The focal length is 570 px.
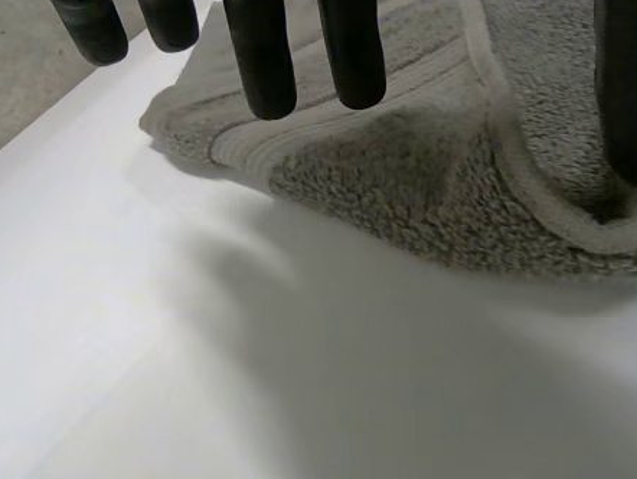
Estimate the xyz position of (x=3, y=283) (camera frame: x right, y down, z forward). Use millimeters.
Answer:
(-211, 29, 388)

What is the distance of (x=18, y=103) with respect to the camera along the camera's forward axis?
2.056 ft

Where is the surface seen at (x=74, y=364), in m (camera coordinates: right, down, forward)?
(-0.125, 0.063, 0.297)

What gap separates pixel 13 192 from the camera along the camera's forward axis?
502 millimetres

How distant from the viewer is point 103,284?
0.331 metres

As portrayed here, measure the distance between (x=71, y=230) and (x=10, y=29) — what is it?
34.3cm

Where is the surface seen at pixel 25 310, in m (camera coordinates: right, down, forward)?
(-0.177, 0.043, 0.351)

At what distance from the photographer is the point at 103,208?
39.6 cm

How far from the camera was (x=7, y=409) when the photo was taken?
0.299 meters

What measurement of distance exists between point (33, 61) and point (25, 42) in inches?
0.82

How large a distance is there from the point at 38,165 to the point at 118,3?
0.252m

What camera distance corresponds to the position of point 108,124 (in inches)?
19.96

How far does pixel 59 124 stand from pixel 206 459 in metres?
0.459

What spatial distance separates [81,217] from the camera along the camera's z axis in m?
0.402

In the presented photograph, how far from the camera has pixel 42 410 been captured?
28.7 cm

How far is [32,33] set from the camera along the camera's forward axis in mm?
617

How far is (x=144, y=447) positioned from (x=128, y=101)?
1.206ft

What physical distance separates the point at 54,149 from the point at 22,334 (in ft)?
0.816
